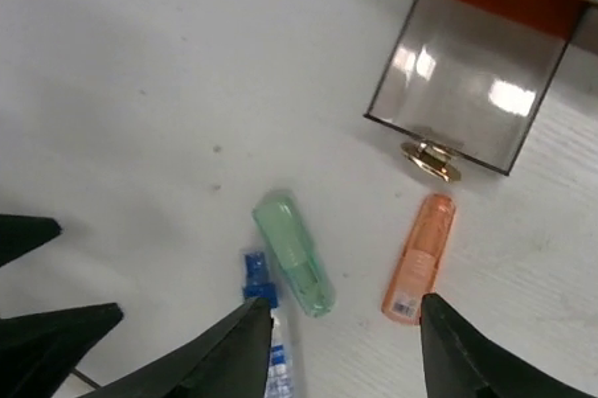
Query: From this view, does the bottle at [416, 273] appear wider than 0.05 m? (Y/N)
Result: N
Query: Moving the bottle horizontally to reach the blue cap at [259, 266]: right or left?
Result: left
